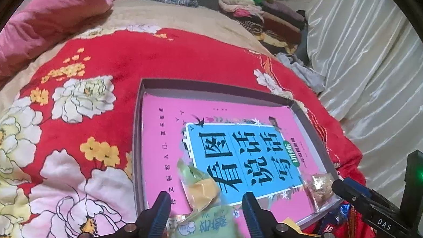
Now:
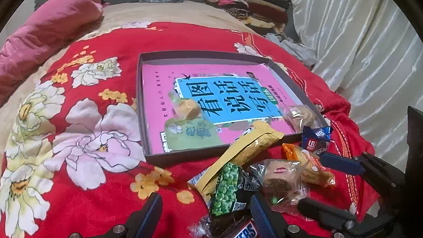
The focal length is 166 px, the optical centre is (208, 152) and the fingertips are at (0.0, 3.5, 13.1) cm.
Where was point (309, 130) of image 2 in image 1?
[331, 215]
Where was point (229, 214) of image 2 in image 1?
out of view
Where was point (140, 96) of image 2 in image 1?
[138, 155]
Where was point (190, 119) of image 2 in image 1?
[205, 210]
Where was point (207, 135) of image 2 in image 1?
[223, 224]
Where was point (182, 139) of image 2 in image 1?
out of view
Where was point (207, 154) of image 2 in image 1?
out of view
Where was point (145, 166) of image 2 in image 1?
out of view
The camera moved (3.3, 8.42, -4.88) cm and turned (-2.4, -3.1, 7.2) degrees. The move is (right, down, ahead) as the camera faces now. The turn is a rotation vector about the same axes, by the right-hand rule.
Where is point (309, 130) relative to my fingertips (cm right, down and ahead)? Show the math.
Same point in image 1: (331, 215)
Lens distortion: too large to triangulate
Estimated depth ~ 19.7 cm
Right of the camera ~ 14.0 cm
Down from the camera ~ -3.1 cm
Offset = (right, down, depth) - fingertips = (14.0, -3.1, 19.7) - (0.0, 3.5, 13.1) = (14.0, -6.6, 6.6) cm
Between the fingers? no
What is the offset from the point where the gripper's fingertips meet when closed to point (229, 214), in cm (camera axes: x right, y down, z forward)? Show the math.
Same point in image 1: out of view, so can't triangulate
Estimated depth ~ 14.1 cm
Right of the camera ~ 1.9 cm
Down from the camera ~ 5.5 cm
Offset = (right, down, depth) - fingertips = (1.9, 5.5, 14.1) - (0.0, 3.5, 13.1) = (1.9, 2.0, 1.0) cm
Between the fingers? no
